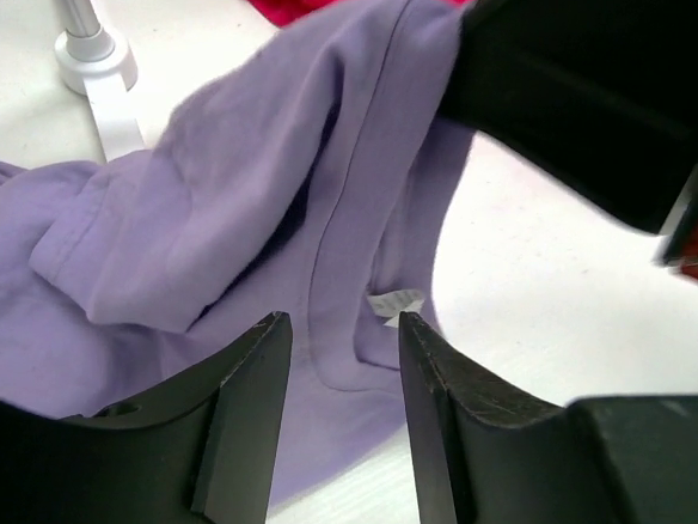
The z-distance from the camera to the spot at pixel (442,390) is 82 millimeters.
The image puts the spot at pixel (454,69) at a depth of 121 millimeters.
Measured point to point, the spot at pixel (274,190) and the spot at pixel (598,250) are 341 millimeters apart.
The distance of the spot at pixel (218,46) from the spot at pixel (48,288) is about 275 millimeters.
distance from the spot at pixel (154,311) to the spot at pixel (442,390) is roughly 168 millimeters
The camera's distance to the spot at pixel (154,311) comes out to 213 millimeters.
